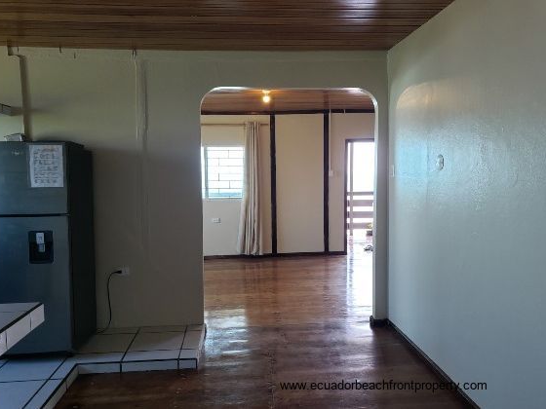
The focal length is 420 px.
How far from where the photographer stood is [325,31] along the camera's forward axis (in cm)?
305

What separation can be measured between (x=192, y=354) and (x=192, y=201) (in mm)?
1276

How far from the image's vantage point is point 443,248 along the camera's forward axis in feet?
8.85

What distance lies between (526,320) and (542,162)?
28.8 inches

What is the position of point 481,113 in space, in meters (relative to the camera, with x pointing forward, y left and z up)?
(2.24, -1.13, 0.49)

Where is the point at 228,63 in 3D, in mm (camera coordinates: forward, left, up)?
(3569, 379, 1207)

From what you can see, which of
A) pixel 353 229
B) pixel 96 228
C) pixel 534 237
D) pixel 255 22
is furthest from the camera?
pixel 353 229

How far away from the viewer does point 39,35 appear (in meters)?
3.11

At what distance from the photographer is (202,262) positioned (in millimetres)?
3704

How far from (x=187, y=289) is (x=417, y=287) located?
1931 mm

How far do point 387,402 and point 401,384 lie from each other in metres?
0.26

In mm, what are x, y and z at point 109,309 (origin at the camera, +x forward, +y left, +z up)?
(3616, 1410, -906)

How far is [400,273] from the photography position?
11.4 ft

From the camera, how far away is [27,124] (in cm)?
344

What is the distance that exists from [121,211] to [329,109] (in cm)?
437

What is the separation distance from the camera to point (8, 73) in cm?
340

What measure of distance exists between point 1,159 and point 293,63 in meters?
2.37

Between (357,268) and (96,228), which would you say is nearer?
(96,228)

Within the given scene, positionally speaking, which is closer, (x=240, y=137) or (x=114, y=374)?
(x=114, y=374)

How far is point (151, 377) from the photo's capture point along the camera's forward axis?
2944 mm

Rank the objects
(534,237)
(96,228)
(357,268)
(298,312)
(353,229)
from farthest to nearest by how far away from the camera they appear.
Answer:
1. (353,229)
2. (357,268)
3. (298,312)
4. (96,228)
5. (534,237)

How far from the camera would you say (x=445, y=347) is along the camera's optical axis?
2720mm

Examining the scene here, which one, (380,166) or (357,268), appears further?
(357,268)
